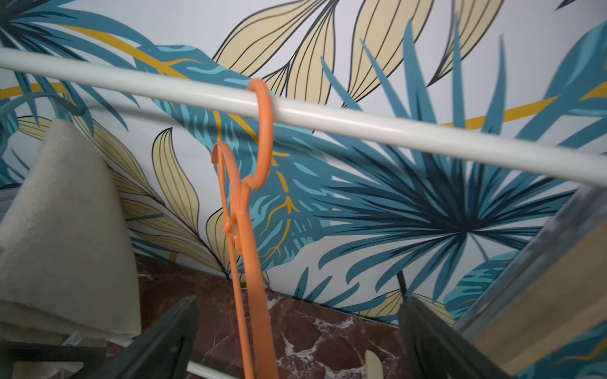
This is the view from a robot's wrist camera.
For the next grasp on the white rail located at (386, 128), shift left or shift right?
right
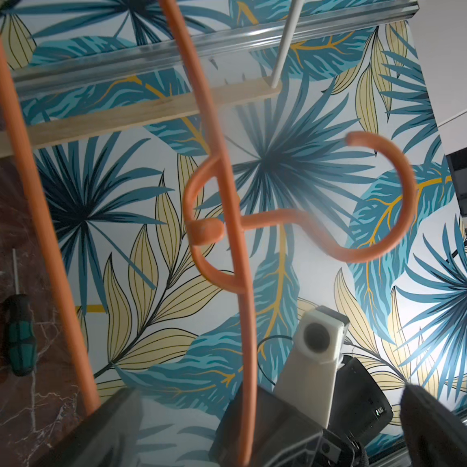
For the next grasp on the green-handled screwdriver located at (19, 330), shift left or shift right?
left
